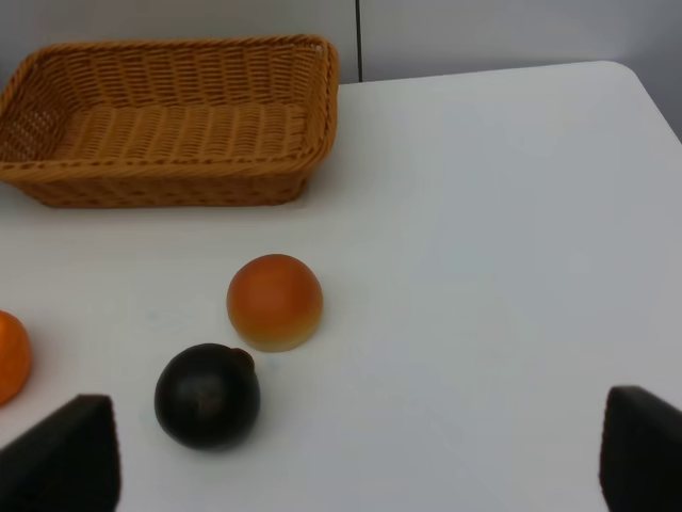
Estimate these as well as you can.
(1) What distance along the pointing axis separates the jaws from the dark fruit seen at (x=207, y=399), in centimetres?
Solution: ~21.3 cm
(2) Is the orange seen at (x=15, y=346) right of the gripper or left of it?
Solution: Left
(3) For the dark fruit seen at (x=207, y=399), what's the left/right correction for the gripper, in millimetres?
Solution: 73 mm left
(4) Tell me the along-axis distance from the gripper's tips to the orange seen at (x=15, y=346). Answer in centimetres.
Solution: ~27.2 cm
